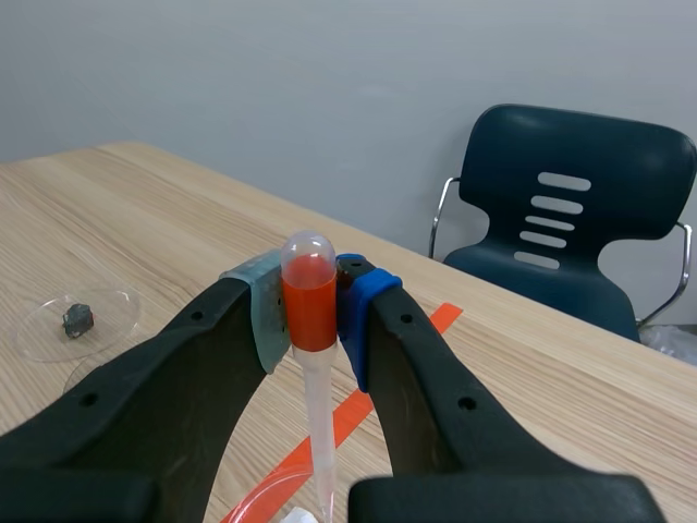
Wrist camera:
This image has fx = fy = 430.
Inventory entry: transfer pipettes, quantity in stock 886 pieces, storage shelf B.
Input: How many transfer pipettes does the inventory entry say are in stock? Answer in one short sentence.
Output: The entry lists 886 pieces in stock.
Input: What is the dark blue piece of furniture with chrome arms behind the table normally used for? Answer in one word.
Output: Sitting
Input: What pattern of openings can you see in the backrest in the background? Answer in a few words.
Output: A column of horizontal slots
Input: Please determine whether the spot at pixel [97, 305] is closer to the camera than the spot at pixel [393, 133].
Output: Yes
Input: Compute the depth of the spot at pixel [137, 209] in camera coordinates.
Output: Its depth is about 21.4 inches.
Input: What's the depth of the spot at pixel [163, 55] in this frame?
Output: It's 36.1 inches away.
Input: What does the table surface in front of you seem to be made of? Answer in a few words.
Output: Light wood or wood laminate
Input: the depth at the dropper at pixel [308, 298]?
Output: I'd estimate 3.8 inches.
